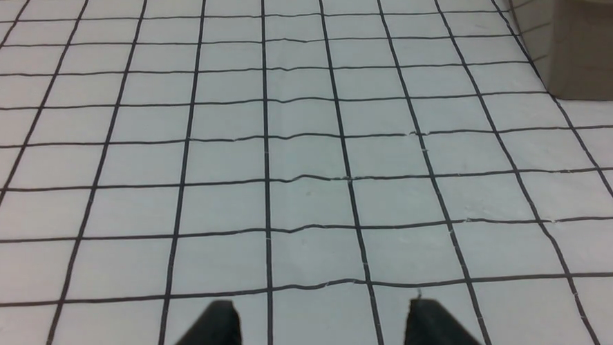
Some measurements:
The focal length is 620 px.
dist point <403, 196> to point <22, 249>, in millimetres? 199 mm
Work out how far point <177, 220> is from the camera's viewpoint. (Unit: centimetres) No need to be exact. 33 cm
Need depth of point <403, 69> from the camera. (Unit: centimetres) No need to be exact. 44 cm
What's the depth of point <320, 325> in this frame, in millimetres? 278 mm
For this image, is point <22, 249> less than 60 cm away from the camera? yes
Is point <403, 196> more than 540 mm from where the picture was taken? no
